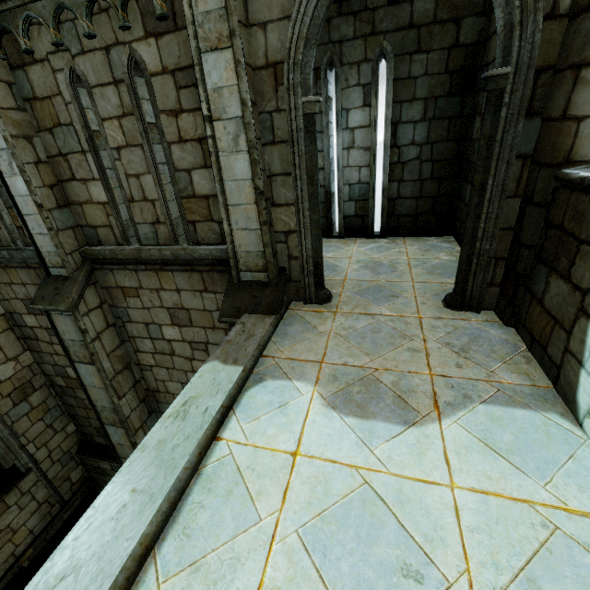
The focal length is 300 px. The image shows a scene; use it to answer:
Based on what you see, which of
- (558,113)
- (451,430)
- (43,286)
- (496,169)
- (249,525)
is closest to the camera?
(249,525)

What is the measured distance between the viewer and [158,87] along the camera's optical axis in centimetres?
376

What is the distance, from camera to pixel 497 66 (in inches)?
108

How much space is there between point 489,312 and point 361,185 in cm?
396

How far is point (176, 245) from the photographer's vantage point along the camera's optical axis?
189 inches

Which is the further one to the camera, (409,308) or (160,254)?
(160,254)

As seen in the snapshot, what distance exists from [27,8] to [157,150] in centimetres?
211

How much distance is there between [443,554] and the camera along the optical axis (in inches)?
63.9

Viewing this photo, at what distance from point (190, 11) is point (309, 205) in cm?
222

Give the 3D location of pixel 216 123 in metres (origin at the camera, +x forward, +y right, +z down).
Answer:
(3.38, -0.90, -1.97)

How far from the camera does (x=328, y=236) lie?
7137 millimetres

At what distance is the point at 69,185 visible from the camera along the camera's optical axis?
15.7 feet

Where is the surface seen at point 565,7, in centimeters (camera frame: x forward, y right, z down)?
(244, 223, -237)

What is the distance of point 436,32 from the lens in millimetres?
5074

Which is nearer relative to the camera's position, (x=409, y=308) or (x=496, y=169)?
(x=496, y=169)

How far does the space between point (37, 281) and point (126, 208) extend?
3091 millimetres

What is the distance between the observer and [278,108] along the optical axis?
3.30 m

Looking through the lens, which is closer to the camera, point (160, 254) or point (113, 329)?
point (160, 254)

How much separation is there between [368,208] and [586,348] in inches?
200

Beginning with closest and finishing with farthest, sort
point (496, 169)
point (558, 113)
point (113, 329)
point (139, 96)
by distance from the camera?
point (558, 113) < point (496, 169) < point (139, 96) < point (113, 329)

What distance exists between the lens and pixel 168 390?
6562mm

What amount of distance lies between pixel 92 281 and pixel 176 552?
16.7 feet

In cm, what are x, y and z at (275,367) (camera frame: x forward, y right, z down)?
(314, -21, 77)
